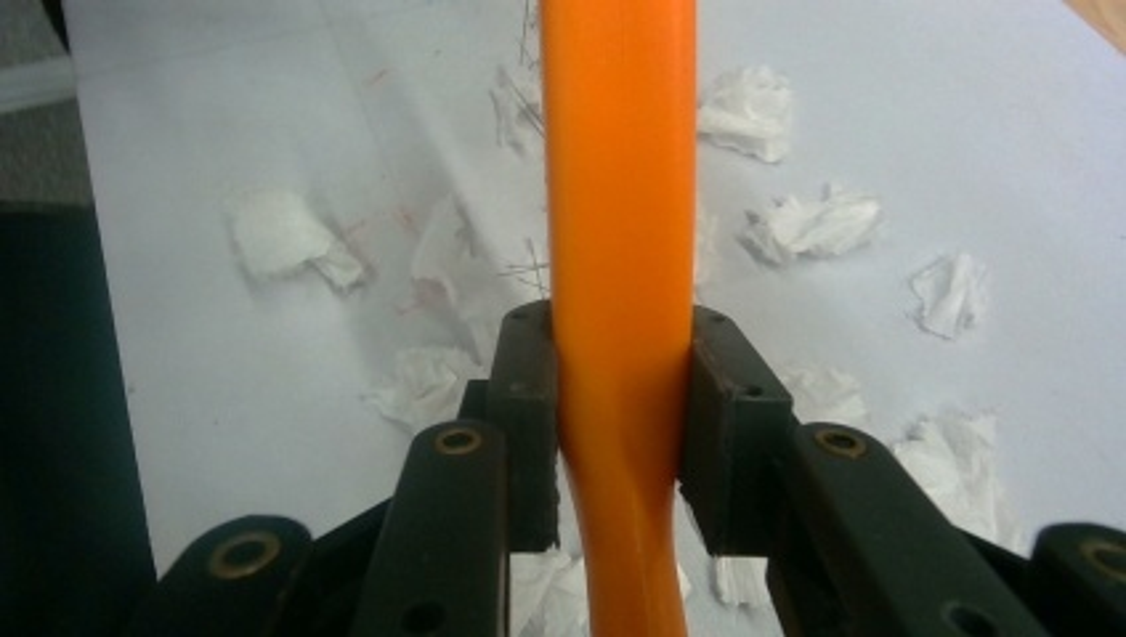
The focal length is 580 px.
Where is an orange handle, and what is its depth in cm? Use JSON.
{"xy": [620, 43], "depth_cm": 7.8}
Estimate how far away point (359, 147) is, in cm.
24.0
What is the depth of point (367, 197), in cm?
23.0
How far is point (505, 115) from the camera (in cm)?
25.5
